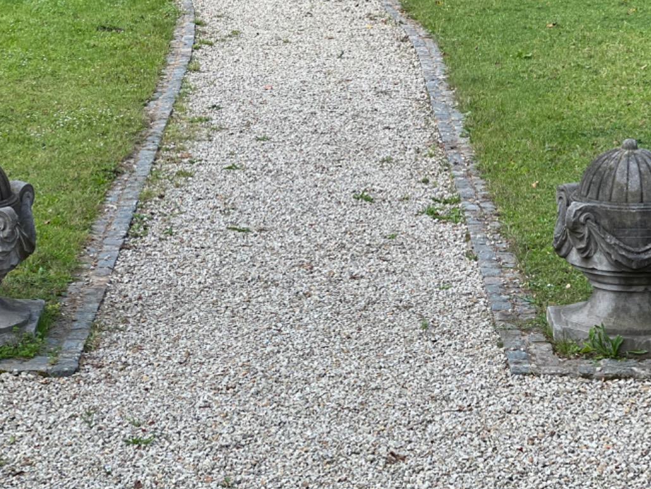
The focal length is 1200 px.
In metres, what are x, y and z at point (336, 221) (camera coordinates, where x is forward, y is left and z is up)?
(8.85, -0.08, 0.17)

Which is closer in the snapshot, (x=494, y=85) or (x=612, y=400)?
(x=612, y=400)

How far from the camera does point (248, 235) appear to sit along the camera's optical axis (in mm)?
8538

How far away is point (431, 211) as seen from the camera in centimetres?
898

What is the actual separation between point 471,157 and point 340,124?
161cm

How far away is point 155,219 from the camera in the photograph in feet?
29.0

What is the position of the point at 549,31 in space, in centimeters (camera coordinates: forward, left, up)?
(1482, -276, 262)

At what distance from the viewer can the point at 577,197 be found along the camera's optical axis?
6.59 meters

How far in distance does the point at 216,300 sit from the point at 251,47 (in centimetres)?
741

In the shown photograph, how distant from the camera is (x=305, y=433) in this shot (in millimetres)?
5830

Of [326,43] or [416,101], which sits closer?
[416,101]

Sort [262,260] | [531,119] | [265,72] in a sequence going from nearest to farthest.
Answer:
[262,260] < [531,119] < [265,72]

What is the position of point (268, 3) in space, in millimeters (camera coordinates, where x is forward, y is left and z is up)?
(16822, 804, 3384)

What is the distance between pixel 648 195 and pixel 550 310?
0.96m

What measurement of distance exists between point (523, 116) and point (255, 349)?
5.28 metres

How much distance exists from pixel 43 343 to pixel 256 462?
5.89 feet

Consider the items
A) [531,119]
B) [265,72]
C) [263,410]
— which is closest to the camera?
[263,410]

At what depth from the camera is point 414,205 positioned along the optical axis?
916 cm

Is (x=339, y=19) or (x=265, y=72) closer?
(x=265, y=72)

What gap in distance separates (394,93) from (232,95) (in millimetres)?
1663

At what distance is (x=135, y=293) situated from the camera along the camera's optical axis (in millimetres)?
7549

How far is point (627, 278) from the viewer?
6.51 metres

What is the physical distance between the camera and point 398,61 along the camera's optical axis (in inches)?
536
